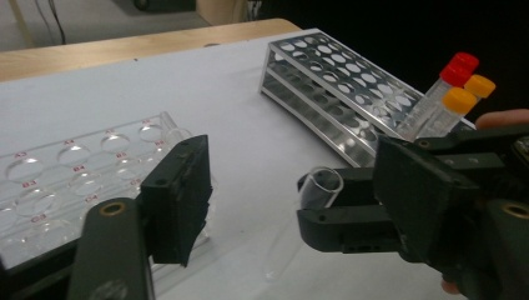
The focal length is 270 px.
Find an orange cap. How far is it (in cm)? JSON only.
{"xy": [459, 100], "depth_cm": 20.6}
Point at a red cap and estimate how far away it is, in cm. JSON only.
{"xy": [454, 74], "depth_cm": 22.4}
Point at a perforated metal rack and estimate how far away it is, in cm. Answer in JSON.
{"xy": [349, 100], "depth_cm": 27.6}
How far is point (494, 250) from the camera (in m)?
0.054
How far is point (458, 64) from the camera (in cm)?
23.5
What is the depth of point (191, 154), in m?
0.085
